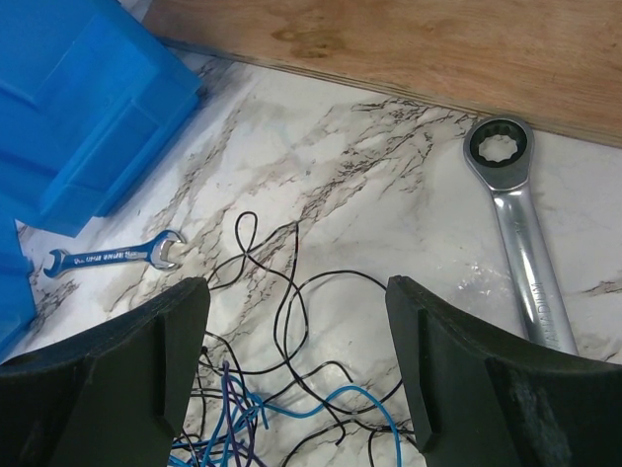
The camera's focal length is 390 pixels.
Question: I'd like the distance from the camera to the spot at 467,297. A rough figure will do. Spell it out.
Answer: Nineteen centimetres

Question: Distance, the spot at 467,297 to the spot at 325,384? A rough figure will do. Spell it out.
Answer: Nine centimetres

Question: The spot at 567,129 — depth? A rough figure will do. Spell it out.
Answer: Eighteen centimetres

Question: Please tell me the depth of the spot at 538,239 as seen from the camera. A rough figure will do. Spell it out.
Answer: Eighteen centimetres

